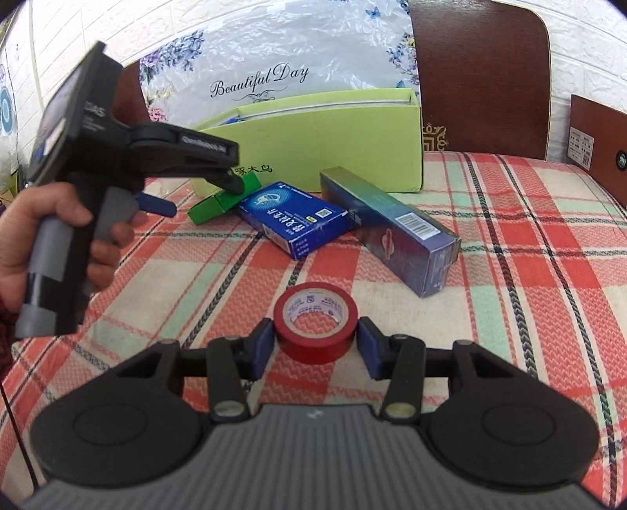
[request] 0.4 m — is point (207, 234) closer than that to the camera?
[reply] yep
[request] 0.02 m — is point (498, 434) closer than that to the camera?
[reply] nope
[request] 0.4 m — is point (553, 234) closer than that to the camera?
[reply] yep
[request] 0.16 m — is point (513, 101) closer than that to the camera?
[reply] nope
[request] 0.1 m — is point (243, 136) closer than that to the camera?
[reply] nope
